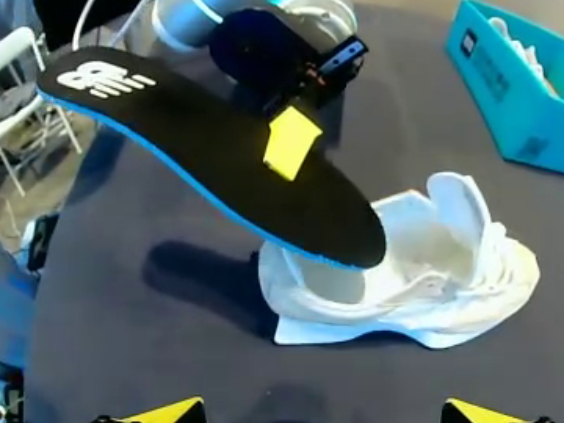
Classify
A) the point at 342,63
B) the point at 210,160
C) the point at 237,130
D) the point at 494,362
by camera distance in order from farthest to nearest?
1. the point at 494,362
2. the point at 342,63
3. the point at 237,130
4. the point at 210,160

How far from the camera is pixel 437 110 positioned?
0.48 metres

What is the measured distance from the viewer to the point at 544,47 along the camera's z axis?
0.54 m

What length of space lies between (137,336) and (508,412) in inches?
15.59

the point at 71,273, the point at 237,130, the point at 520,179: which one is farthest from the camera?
the point at 520,179

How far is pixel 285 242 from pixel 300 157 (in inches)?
2.27

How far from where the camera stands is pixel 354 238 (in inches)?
8.00

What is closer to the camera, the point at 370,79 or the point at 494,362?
the point at 494,362

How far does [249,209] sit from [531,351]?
340mm

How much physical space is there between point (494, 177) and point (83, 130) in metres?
2.05

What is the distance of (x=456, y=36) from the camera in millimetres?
553

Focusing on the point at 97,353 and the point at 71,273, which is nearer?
the point at 97,353

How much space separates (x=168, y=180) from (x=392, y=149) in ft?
0.97

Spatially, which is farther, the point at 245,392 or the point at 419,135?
the point at 419,135

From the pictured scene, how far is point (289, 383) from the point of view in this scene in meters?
0.27

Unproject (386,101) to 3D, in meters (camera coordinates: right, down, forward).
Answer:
(0.157, -0.182, 0.488)

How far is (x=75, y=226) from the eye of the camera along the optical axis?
0.38 m

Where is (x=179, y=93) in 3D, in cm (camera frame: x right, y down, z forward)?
(-6.1, -7.2, 18.1)

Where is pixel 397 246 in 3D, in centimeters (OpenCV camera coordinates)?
(9.4, 2.7, 25.7)

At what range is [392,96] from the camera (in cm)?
49.6

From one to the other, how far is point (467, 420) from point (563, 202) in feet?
1.63

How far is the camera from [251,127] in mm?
198

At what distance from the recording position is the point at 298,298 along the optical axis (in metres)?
0.22
